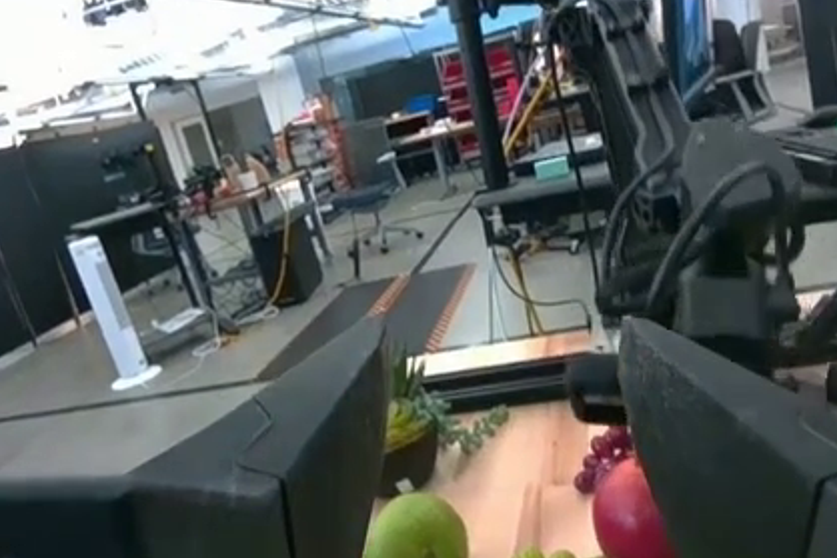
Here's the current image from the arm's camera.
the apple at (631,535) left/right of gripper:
Right.
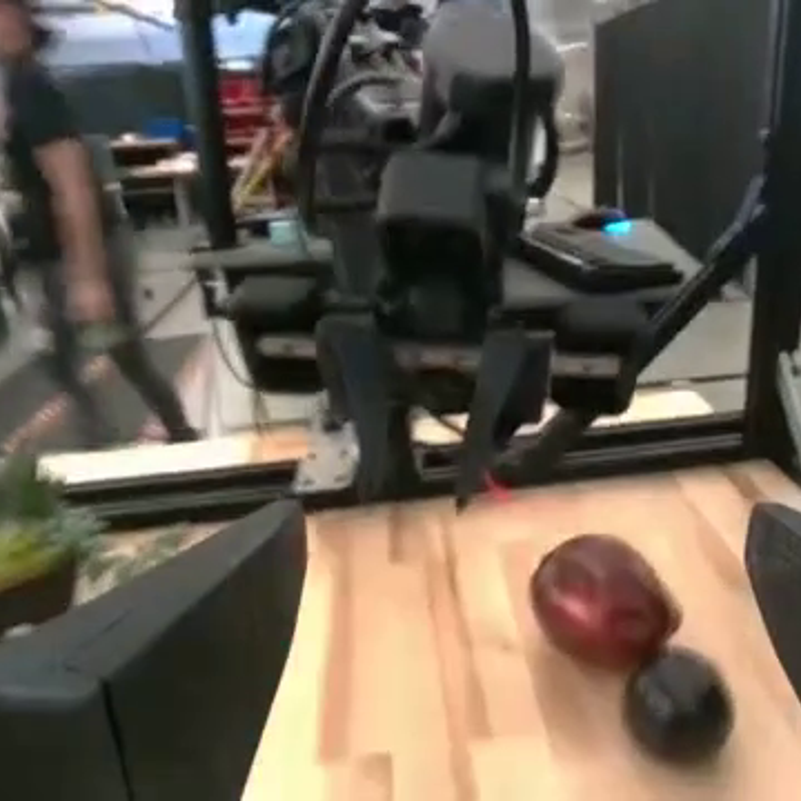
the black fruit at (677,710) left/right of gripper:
Right.
